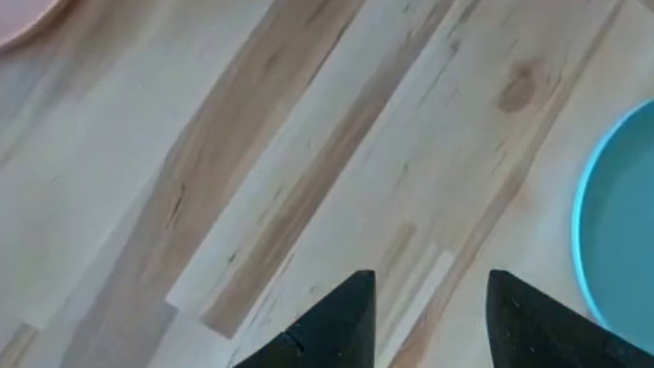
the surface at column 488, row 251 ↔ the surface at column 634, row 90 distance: 14.7 centimeters
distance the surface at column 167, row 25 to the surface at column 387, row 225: 17.1 centimeters
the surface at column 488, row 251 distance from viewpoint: 30.0 centimeters
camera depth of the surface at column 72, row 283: 29.2 centimeters
